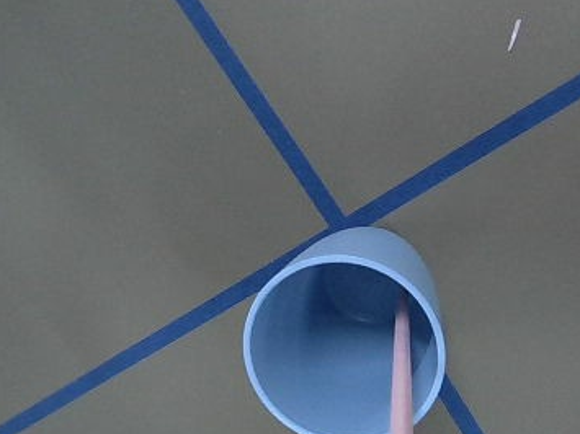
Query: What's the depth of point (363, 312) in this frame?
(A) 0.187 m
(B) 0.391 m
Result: (B)
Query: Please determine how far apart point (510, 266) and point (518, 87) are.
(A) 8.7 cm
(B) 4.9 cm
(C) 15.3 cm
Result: (A)
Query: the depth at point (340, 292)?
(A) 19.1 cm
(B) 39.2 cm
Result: (B)
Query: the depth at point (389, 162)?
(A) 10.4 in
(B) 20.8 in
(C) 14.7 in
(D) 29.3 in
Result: (C)
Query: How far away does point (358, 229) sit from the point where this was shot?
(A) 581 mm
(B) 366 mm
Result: (B)
